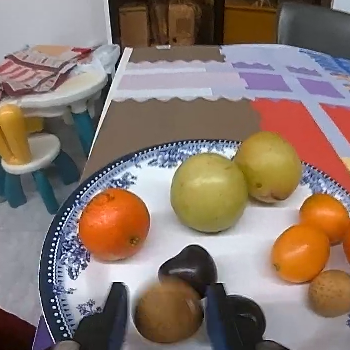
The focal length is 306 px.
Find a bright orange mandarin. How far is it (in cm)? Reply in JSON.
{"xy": [113, 224], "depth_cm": 15.6}
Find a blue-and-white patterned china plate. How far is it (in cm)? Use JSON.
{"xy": [66, 259], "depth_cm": 16.8}
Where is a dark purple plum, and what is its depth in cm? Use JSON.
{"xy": [188, 267], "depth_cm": 14.8}
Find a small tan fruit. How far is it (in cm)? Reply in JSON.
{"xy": [333, 292], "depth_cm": 13.6}
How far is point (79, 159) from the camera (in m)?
1.35
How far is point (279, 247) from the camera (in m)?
0.15
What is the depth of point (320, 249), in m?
0.15
